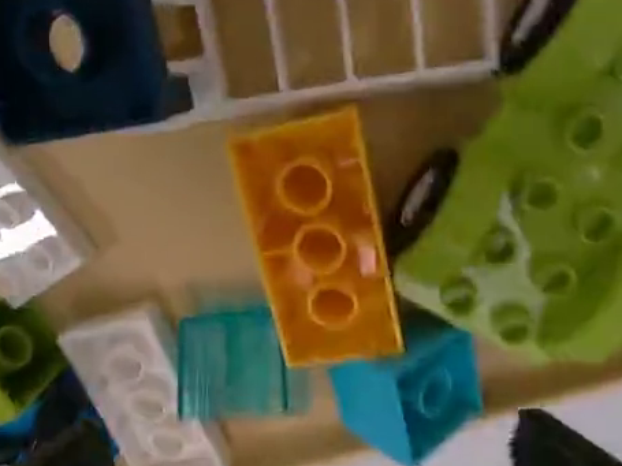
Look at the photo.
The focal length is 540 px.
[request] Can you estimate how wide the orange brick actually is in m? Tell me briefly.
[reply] 0.032 m or so.
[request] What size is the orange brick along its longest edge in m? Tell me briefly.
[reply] About 0.065 m.
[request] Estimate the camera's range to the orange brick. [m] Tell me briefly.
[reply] 0.135 m, roughly.
